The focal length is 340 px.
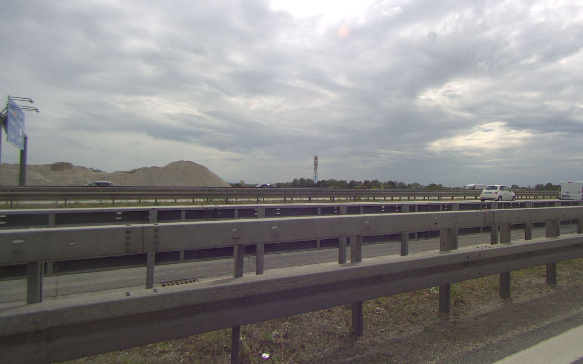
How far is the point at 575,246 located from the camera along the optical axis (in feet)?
16.3

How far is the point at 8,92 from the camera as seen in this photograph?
105 feet

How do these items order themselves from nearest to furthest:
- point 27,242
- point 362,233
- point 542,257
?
point 362,233
point 542,257
point 27,242

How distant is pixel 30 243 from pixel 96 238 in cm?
118

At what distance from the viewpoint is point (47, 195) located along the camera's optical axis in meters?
16.1

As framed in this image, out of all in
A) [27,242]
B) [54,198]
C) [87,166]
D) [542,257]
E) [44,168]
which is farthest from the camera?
[87,166]

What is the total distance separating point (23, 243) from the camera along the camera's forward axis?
7.38 metres

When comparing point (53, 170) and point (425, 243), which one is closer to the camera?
point (425, 243)

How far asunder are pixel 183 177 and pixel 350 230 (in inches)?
3138

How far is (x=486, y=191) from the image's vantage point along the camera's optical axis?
27.1m

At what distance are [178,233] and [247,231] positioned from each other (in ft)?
5.92

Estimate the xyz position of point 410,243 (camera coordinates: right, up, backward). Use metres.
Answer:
(2.93, -1.45, -8.18)

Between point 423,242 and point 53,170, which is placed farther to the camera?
point 53,170

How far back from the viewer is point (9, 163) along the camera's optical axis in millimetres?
72760

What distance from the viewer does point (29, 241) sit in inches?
306

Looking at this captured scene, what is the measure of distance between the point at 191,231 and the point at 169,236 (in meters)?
0.78

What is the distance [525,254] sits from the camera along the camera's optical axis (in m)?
4.23

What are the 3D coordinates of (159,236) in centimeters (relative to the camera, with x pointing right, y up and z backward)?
(-326, -129, -853)

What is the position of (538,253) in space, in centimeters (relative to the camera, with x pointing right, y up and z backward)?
(331, -93, -439)

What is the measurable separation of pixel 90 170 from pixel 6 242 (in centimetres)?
8001

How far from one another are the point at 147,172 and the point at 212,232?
73.6m

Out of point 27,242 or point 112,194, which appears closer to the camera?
point 27,242

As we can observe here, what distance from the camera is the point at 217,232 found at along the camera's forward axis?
30.0ft
